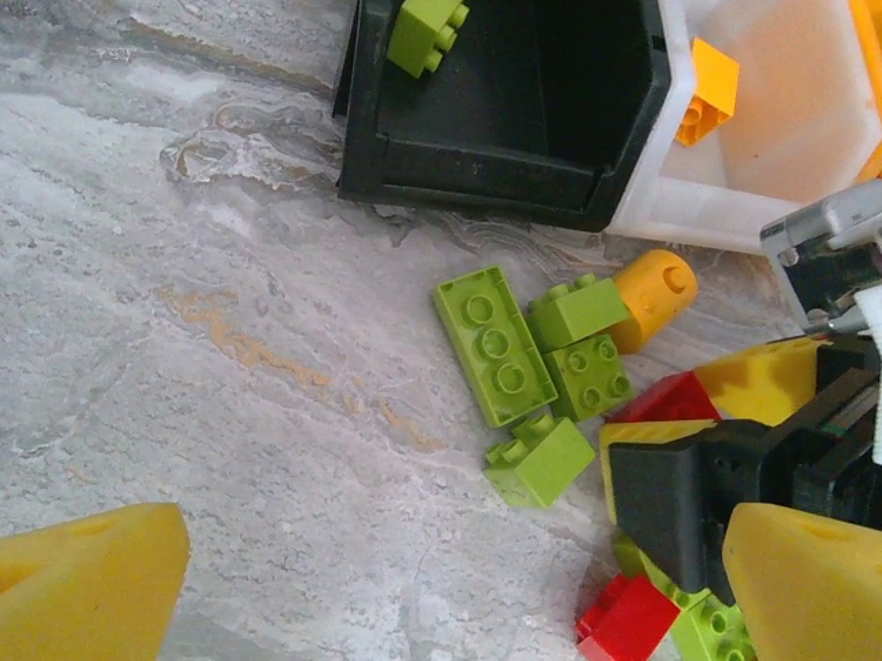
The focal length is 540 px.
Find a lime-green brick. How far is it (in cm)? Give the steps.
Location: (531, 468)
Edges: (501, 494), (575, 428)
Size in the image = √((575 - 501)² + (494 - 428)²) = 99 px
Actual size ≈ 4.0 cm
Depth = focal length · actual size / size in the image = 540 · 4.0 / 99 = 21.8 cm
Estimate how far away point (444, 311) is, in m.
0.227
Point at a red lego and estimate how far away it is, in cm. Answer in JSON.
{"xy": [631, 616], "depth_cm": 20.1}
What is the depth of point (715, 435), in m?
0.171
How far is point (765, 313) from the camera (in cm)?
30.5
